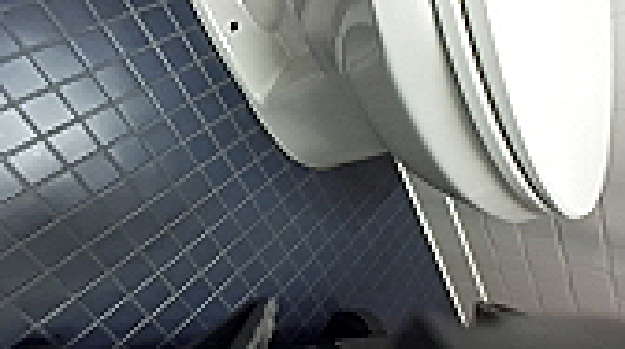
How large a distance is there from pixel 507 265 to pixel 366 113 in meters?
0.681

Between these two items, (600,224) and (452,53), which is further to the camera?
(600,224)

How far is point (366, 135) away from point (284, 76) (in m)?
0.190

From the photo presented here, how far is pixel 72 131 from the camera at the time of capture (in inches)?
18.41

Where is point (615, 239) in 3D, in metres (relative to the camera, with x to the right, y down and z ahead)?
(0.593, 0.107, 0.638)

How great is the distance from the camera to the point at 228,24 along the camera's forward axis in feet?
1.870

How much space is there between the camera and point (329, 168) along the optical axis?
28.64 inches

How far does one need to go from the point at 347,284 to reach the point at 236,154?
1.288ft

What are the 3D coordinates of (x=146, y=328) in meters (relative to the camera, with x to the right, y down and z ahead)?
(-0.254, 0.229, 0.525)

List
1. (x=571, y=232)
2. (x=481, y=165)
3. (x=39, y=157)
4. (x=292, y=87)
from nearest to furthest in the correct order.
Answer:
(x=481, y=165) → (x=39, y=157) → (x=292, y=87) → (x=571, y=232)

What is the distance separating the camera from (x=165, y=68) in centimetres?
53.3

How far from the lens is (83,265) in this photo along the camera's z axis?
18.91 inches

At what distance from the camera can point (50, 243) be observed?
1.504ft

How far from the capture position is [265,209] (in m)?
0.641

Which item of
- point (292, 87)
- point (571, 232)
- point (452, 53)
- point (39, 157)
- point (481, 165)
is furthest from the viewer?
point (571, 232)

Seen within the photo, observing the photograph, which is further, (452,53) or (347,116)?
(347,116)

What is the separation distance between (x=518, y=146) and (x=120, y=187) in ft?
1.725

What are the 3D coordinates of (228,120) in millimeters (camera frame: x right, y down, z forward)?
(-141, -113, 595)

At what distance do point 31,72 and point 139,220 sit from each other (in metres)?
0.245

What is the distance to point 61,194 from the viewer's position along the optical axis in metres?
0.465

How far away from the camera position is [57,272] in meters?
0.462

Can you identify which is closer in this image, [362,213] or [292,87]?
[292,87]

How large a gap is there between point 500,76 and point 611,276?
2.178ft
